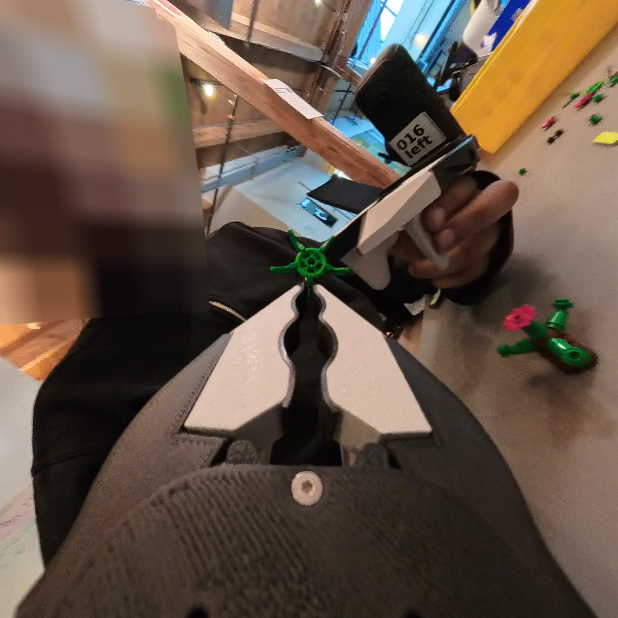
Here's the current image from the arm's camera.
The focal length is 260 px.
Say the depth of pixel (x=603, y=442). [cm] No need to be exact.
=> 10 cm
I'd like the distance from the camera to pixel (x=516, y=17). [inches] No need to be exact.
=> 54 in
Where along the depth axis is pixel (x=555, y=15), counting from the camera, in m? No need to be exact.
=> 0.35 m
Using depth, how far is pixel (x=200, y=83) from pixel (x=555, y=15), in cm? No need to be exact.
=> 408 cm
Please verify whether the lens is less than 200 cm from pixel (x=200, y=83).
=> no
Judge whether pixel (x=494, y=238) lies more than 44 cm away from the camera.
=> no
